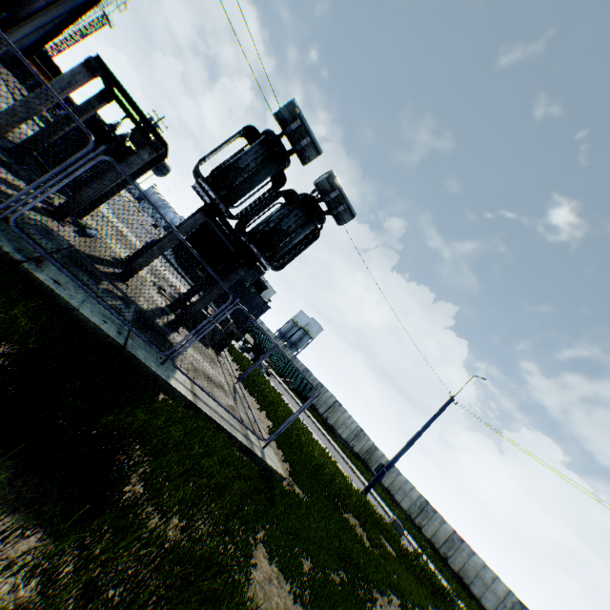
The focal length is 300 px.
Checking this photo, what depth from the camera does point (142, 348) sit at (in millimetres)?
6492

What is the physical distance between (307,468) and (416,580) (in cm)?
533

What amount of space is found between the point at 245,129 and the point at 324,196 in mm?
3418

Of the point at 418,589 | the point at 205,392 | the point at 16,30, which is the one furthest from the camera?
the point at 16,30

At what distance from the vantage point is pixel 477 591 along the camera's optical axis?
94.8 ft

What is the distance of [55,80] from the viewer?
7.55 m

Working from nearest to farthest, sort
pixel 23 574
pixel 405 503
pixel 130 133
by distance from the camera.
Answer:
pixel 23 574
pixel 130 133
pixel 405 503

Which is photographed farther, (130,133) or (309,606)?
(130,133)

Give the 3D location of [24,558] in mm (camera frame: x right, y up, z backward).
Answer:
(-1828, -1648, -1986)

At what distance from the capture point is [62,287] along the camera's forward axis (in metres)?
5.45

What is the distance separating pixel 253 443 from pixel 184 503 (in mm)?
4514

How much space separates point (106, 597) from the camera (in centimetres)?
228

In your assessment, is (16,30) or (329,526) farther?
(16,30)

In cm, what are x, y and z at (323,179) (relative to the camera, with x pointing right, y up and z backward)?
(62, 420, -1022)

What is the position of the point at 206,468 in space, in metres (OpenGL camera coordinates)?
(-1.59, -2.64, -4.92)

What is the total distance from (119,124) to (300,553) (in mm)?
15472

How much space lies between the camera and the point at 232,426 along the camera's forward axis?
763 centimetres

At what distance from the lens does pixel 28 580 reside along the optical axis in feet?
6.87

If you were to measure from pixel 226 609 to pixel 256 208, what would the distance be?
1127cm

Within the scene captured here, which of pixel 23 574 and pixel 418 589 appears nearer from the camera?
pixel 23 574

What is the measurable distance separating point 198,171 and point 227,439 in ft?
26.7

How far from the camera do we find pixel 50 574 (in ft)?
7.03

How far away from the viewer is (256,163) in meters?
9.91
